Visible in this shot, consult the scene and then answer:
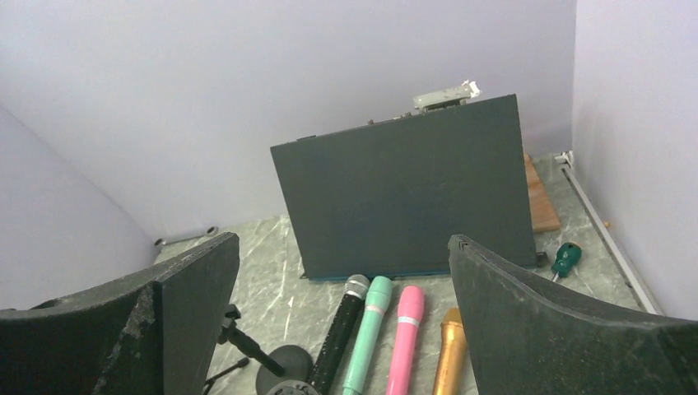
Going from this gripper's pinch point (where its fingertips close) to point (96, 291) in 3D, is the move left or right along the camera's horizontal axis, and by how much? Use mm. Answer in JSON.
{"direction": "left", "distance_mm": 56}

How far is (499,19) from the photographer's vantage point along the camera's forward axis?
0.623 metres

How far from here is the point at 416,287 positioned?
0.635 metres

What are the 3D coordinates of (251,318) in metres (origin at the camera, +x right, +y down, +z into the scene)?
(-0.224, 0.265, 0.766)

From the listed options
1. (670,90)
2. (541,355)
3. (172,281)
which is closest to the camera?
(541,355)

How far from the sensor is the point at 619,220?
61.2 centimetres

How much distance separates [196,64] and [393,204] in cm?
49.3

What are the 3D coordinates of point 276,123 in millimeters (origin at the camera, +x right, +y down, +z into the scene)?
(-179, -163, 806)

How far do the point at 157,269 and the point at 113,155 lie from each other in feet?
3.260

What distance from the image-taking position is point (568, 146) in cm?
78.0

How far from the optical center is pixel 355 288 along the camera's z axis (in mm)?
670

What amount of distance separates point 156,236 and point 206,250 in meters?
1.153

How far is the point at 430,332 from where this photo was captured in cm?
60.6

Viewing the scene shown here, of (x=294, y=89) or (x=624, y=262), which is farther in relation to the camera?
(x=294, y=89)

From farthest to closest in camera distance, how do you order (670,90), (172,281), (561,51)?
(561,51) → (670,90) → (172,281)

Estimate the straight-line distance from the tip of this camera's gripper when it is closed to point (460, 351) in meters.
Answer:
0.475

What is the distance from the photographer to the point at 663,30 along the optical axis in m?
0.397

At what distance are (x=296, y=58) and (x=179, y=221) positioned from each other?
2.126 ft

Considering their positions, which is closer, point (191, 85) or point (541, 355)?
point (541, 355)

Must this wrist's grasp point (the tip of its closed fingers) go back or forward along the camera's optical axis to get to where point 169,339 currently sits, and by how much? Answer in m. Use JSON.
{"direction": "back", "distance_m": 0.054}

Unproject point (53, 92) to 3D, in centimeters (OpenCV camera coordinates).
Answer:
(-68.4, -23.4, 80.1)

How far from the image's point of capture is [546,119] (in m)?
0.744

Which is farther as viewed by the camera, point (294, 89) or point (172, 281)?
point (294, 89)

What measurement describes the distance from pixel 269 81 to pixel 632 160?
2.150 feet

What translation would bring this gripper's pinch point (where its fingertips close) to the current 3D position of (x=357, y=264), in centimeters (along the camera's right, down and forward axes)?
(1.0, 11.8, 56.0)

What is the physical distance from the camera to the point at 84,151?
2.989 feet

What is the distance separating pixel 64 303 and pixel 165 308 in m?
0.022
